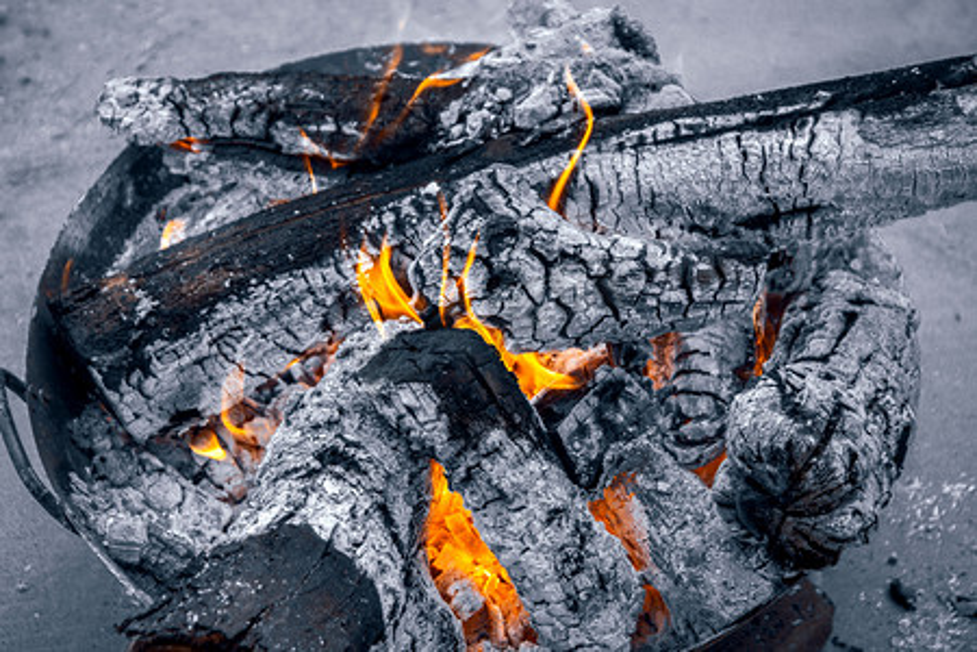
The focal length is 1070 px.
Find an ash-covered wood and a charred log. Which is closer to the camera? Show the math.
Ash-covered wood: pixel (394, 85), depth ~ 66.5 cm
Charred log: pixel (828, 411), depth ~ 53.6 cm
Depths: 53.6 < 66.5
Closer: charred log
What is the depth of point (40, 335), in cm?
59.3
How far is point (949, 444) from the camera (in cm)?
76.4
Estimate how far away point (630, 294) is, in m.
0.553
